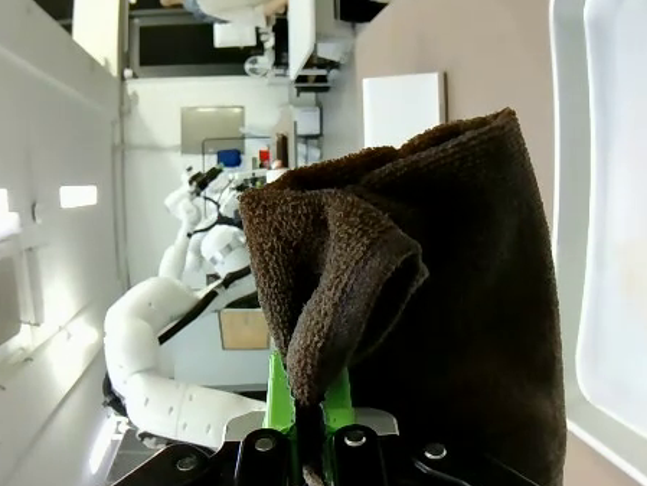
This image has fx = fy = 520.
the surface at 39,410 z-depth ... 3.172 m
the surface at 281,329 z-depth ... 0.126 m
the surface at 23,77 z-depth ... 3.171 m
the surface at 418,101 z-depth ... 0.669 m
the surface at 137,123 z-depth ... 5.548 m
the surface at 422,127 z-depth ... 0.671 m
